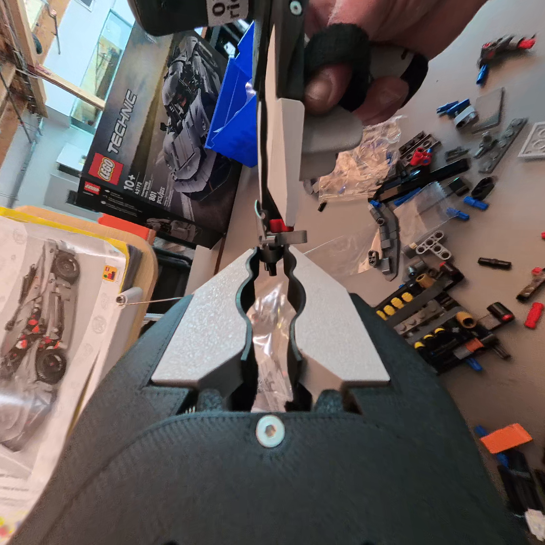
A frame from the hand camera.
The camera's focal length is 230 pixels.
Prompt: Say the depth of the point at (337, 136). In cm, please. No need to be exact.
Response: 14 centimetres

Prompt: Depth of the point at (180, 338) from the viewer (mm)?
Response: 75 millimetres

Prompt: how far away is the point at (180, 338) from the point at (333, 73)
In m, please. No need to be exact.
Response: 0.14 metres

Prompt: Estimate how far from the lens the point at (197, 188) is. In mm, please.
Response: 477 millimetres

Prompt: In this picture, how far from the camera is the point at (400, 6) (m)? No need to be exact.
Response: 0.12 metres

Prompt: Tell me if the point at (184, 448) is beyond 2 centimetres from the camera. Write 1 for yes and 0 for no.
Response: 1

